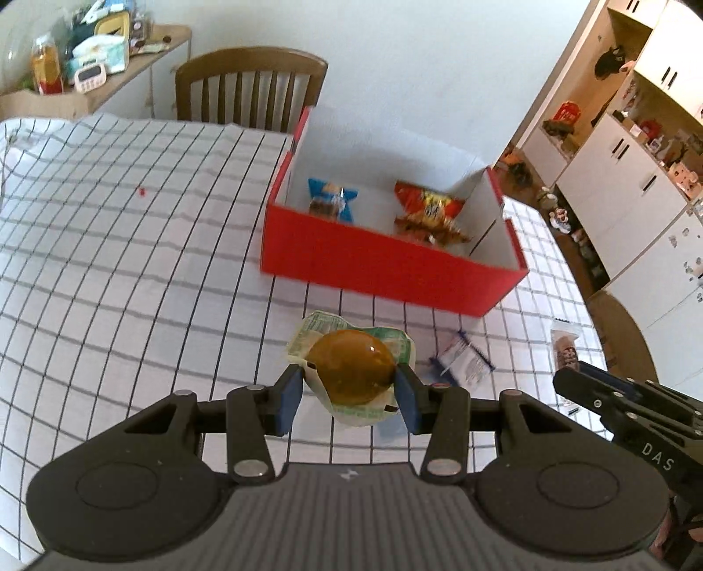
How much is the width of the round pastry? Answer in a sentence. A grasp on the round pastry requires a jaw opening of about 3.3 centimetres.
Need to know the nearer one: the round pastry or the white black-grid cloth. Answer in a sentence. Of the round pastry and the white black-grid cloth, nearest the camera position is the round pastry.
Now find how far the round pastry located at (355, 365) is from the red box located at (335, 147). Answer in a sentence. Going straight from the red box located at (335, 147) to the round pastry located at (355, 365) covers 37.8 centimetres.
